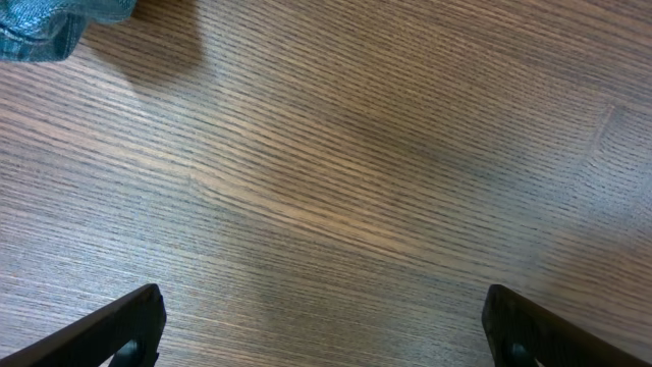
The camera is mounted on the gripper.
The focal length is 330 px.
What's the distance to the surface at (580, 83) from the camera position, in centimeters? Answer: 14.4 centimeters
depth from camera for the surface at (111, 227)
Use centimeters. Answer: 14.4 centimeters
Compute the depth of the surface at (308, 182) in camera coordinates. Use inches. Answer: 5.7 inches
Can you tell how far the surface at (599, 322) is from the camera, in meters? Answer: 0.172 meters
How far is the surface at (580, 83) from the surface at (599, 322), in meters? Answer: 0.125 meters
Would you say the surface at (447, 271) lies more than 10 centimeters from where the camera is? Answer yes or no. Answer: Yes
